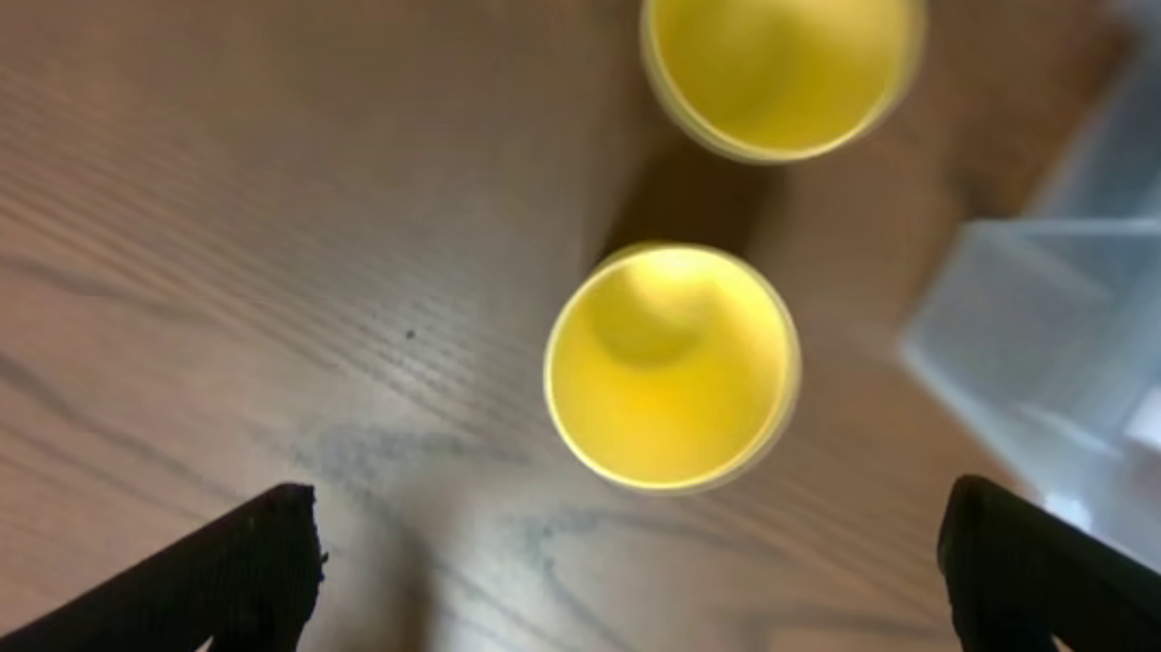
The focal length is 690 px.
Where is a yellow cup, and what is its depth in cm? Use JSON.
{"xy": [676, 346], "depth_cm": 29.0}
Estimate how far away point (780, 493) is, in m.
0.310
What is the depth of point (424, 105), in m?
0.274
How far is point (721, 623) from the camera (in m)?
0.320
